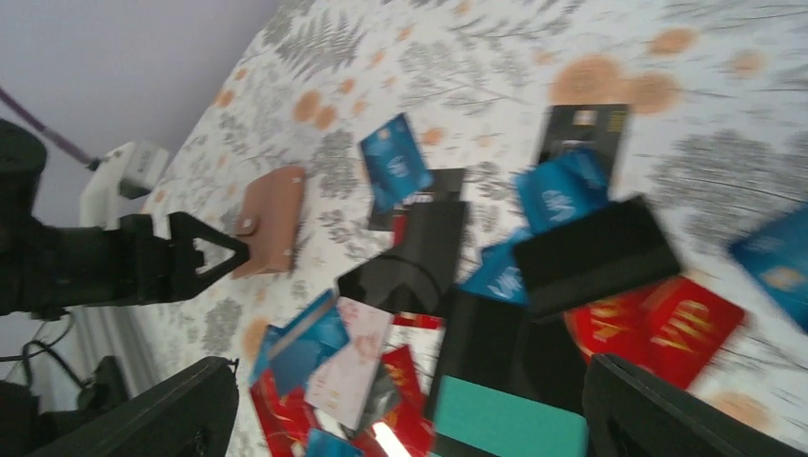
### How far ahead of your fingertips is the cards, counting only the way the gripper faces?
Approximately 16.3 centimetres

### How far do I shift left or right to line up with the holder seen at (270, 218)?
Left: 14.2 centimetres

### How far laterally do the gripper fingers have to travel to be aligned with the cards?
Right: 4.2 centimetres

### Let me know the depth of the holder.
Approximately 39.9 centimetres

